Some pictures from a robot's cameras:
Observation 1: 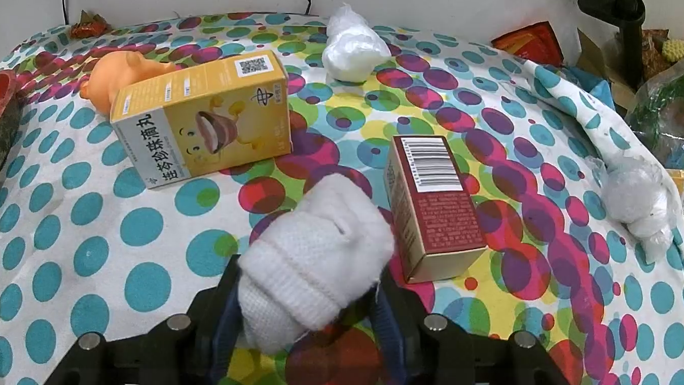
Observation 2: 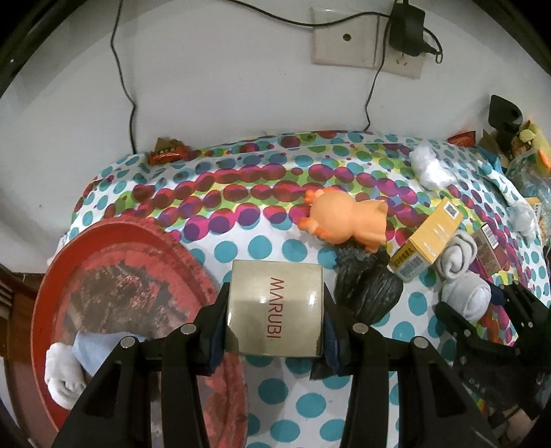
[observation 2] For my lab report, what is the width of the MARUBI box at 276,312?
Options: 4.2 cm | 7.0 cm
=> 4.2 cm
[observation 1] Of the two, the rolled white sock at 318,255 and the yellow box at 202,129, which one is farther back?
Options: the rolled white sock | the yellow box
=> the yellow box
